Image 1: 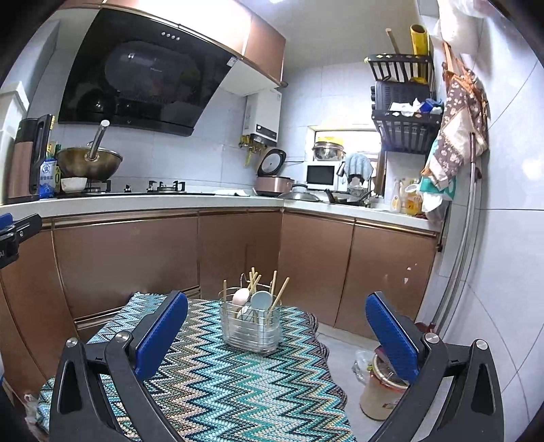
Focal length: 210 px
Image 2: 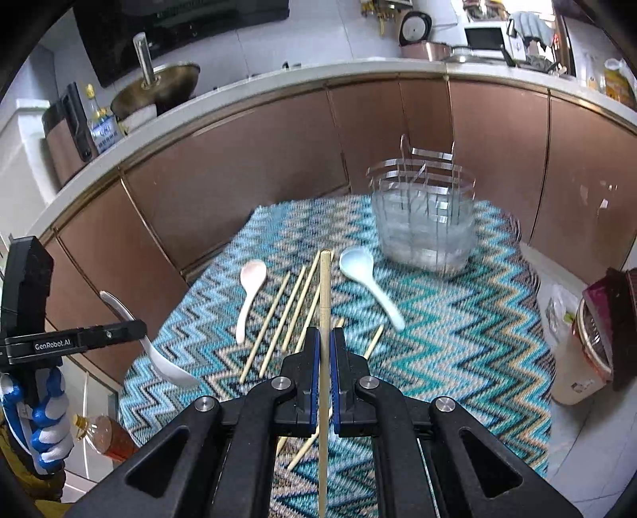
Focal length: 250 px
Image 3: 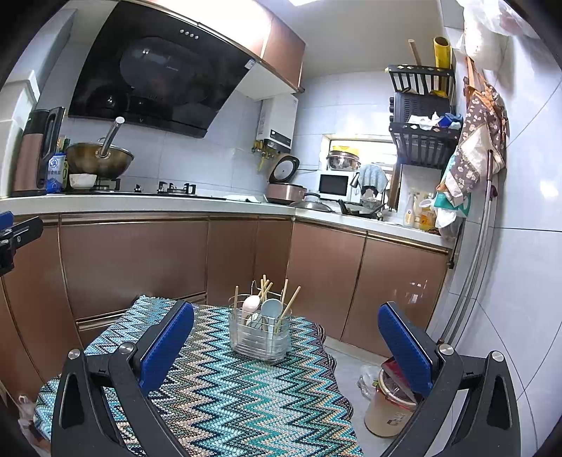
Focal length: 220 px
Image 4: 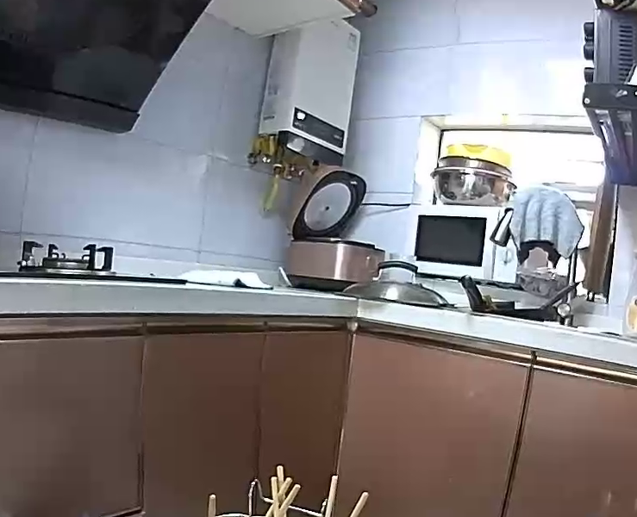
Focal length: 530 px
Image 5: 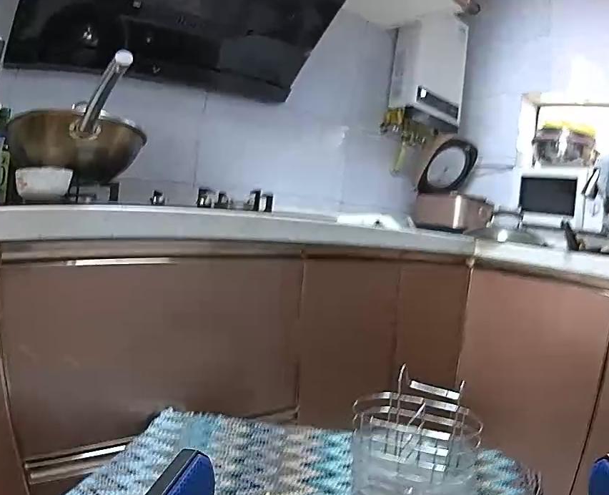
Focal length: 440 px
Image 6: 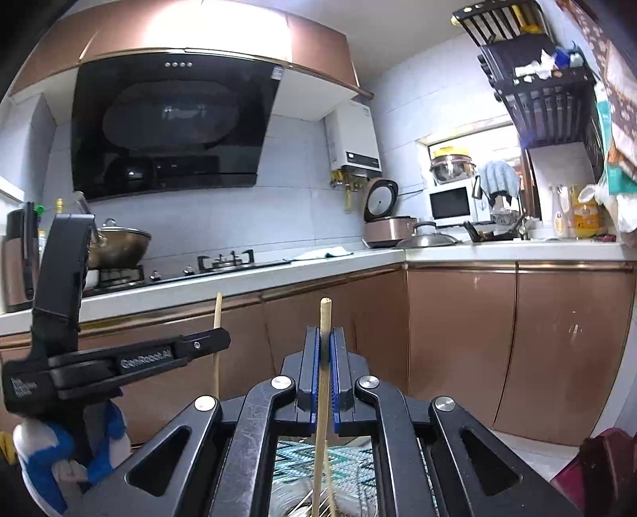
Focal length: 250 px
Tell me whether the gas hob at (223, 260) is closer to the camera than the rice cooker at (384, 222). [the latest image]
Yes.
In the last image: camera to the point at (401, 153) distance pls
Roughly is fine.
145 centimetres.
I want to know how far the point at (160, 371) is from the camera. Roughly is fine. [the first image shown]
32 centimetres.
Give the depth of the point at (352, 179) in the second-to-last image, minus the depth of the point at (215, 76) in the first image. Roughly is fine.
74 centimetres.
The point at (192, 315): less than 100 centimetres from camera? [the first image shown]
Yes.
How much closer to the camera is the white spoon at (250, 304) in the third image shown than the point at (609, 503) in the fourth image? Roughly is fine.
41 centimetres.
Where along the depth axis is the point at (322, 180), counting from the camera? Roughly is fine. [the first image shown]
164 centimetres.
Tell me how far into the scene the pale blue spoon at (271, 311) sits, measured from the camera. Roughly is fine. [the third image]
47 centimetres.
